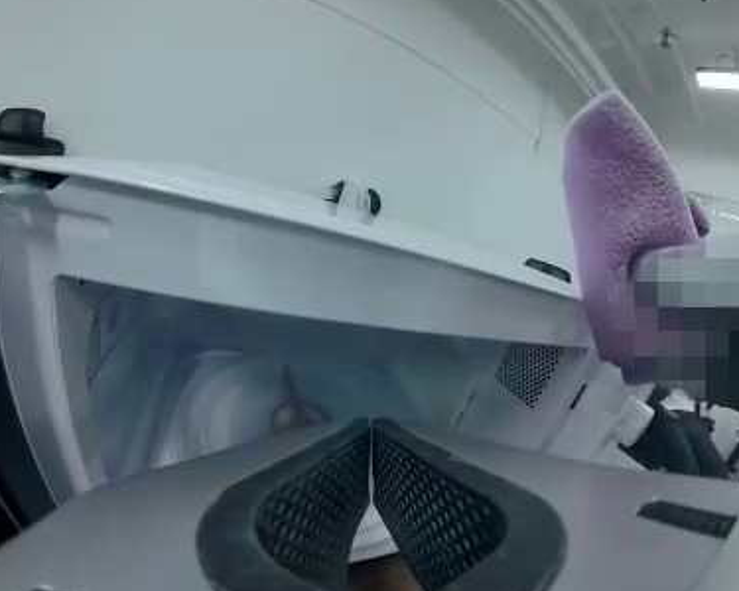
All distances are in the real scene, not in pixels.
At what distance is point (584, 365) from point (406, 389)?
225 millimetres

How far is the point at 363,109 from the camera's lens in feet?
5.482

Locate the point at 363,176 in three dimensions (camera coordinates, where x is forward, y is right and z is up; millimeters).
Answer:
(1836, -38, 773)

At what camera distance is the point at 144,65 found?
1.074 m

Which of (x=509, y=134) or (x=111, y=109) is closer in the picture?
(x=111, y=109)

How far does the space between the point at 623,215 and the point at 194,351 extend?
40.5 centimetres

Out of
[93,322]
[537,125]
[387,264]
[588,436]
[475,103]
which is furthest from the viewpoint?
[537,125]

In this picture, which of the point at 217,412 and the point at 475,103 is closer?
the point at 217,412

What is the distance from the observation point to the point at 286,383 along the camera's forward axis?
0.341 meters

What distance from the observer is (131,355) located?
0.706 feet

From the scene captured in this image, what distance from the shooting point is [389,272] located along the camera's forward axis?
0.322ft

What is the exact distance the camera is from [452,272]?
10.8 centimetres

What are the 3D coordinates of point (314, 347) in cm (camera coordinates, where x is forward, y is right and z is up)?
(40.7, -7.6, -7.3)

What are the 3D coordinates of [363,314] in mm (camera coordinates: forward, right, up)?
(103, -2, -7)

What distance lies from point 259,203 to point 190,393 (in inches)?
10.99

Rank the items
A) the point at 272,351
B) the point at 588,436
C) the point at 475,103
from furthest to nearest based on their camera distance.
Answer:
the point at 475,103 → the point at 272,351 → the point at 588,436

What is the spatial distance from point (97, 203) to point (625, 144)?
19.3 centimetres

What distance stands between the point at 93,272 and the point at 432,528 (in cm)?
12.0

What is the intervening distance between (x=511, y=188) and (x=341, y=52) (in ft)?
5.903

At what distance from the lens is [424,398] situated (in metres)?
0.343

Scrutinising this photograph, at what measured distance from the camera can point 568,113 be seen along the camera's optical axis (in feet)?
7.933

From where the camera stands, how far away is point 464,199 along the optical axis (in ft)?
7.338

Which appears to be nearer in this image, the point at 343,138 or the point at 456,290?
the point at 456,290
